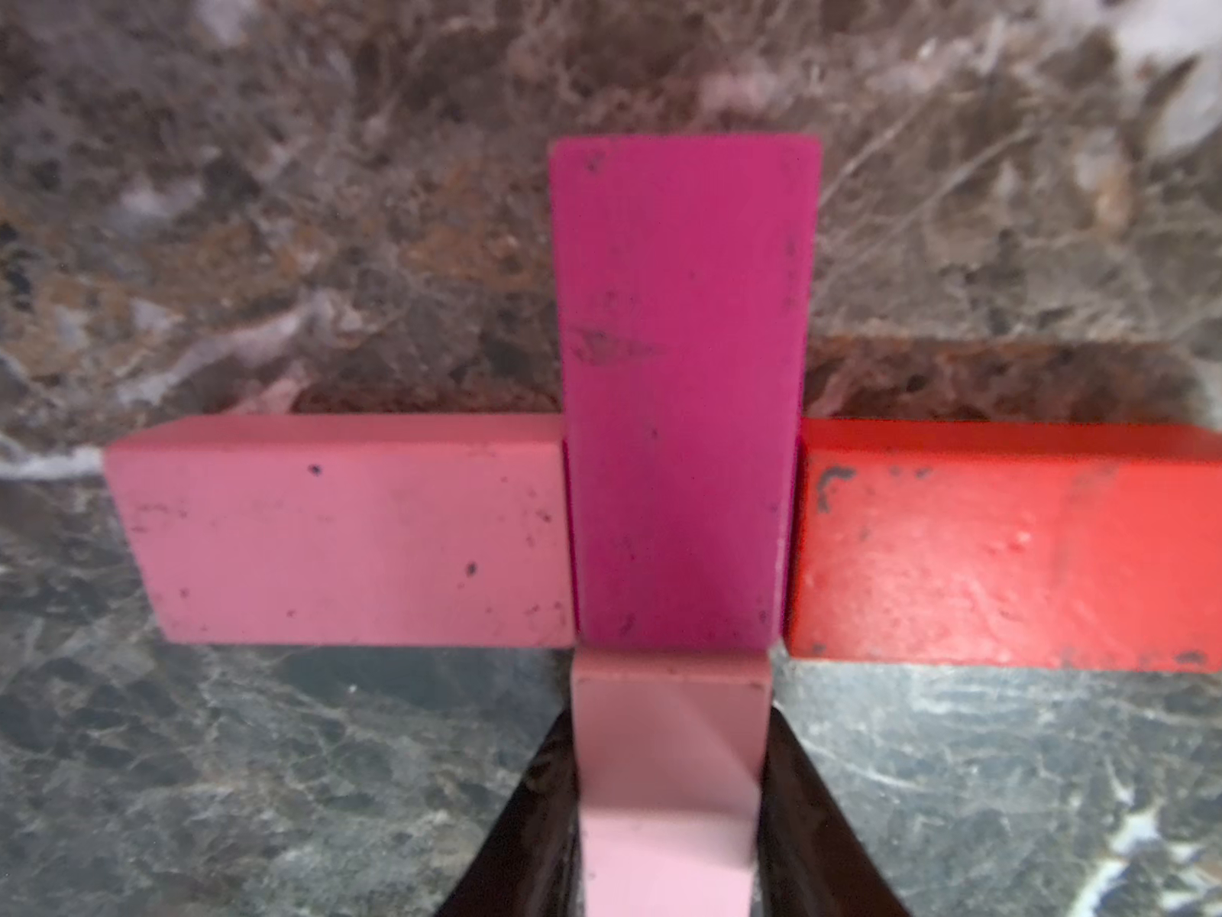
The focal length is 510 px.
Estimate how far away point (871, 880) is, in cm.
5.9
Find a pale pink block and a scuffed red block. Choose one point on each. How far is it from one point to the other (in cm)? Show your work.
Pale pink block: at (381, 529), depth ≈ 6.7 cm
Scuffed red block: at (1058, 545), depth ≈ 6.6 cm
Gap across the image ≈ 8.8 cm
Depth gap = 6.7 - 6.6 = 0.1 cm
Total distance = √(gap across the image² + depth gap²) = √(8.8² + 0.1²) = 8.8 cm
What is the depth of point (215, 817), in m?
0.11
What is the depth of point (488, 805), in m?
0.10
